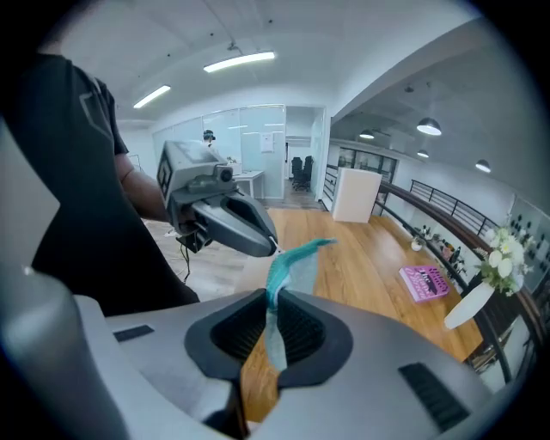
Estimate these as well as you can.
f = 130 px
[request] For this image, determine the depth of the point at x=276, y=153. Roughly is fine.
[reply] approx. 2.9 m
[request] Between the point at x=290, y=204 and the point at x=234, y=261, what's closest to the camera?
[reply] the point at x=234, y=261
[request] Please determine whether the point at x=204, y=241 is closer to the camera than the point at x=264, y=145. (yes/no)
[reply] yes
[request] Please tell me the depth of the point at x=246, y=125 as seen from the camera. Roughly is fine.
[reply] approx. 2.6 m
